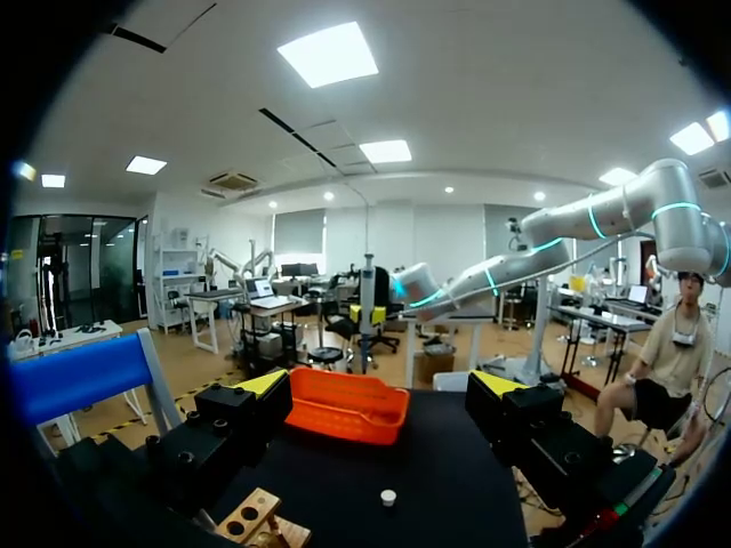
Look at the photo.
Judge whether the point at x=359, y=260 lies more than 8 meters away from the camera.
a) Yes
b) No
b
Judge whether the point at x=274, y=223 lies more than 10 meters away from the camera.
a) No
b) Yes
a
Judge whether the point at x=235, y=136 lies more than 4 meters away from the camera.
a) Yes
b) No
b
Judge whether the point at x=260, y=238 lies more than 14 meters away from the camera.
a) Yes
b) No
b
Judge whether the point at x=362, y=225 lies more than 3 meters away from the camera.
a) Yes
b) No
a
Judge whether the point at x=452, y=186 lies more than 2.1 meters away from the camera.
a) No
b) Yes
b
